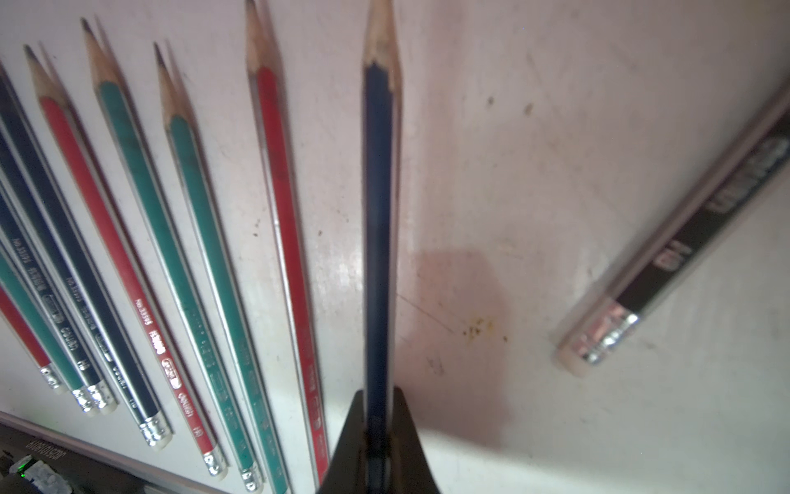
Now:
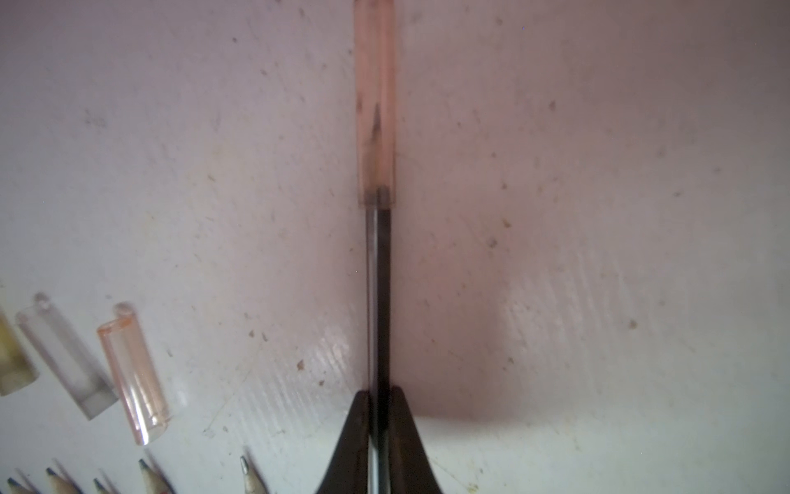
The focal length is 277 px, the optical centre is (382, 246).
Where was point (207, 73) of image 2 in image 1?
out of view
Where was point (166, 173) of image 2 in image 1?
out of view
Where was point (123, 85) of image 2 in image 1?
out of view
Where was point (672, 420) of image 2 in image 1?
out of view
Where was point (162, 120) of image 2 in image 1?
out of view
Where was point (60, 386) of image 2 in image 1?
out of view
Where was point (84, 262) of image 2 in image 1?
out of view
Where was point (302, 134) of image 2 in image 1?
out of view
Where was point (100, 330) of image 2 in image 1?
out of view
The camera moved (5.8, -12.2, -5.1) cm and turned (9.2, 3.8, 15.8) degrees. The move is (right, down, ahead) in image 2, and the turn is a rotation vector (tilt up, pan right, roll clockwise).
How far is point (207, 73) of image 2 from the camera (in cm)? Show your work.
Same point in image 1: out of view, so can't triangulate
Estimated depth ~ 8.1 cm
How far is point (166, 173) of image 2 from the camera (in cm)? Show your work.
Same point in image 1: out of view, so can't triangulate
Estimated depth ~ 9.0 cm
